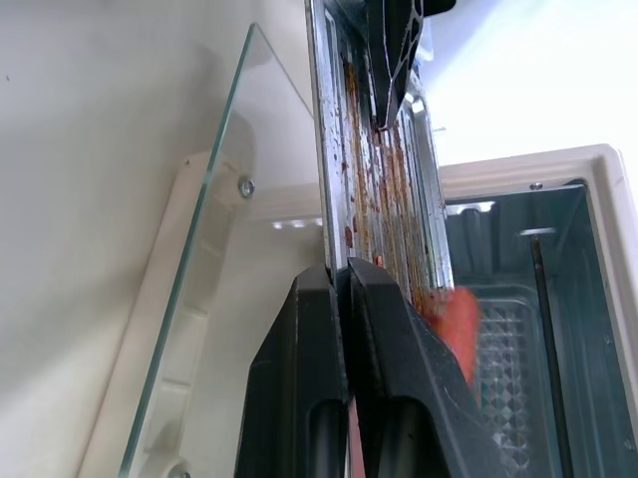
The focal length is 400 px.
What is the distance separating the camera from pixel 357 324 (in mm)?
73

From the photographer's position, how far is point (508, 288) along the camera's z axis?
32.8 cm

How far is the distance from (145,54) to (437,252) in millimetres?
171

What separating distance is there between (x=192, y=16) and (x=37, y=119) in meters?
0.127

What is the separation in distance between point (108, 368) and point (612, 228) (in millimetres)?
245

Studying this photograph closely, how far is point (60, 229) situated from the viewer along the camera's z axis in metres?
0.142

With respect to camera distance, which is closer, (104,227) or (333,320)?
(333,320)

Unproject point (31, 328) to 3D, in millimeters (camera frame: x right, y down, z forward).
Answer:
(-94, 30, 129)

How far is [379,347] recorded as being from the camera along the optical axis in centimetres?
6.3

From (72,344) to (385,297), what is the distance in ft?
0.406

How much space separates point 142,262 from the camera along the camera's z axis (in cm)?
17.2

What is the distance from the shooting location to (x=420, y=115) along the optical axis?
209 mm

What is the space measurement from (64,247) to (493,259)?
29.2cm

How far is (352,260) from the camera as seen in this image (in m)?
0.093

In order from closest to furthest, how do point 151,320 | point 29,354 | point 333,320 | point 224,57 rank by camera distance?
point 333,320
point 29,354
point 151,320
point 224,57

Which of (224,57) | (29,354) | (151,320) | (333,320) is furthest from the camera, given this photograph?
(224,57)

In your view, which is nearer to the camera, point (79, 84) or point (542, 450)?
point (79, 84)

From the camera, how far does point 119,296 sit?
160 mm

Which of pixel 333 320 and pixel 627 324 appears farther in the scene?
pixel 627 324

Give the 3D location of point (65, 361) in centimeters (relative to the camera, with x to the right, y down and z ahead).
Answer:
(-8.8, 4.4, 13.7)

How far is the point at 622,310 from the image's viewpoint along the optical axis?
0.187 meters

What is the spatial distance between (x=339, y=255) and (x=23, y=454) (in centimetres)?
12.1

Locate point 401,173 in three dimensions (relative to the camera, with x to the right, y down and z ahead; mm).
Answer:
(38, -28, 170)
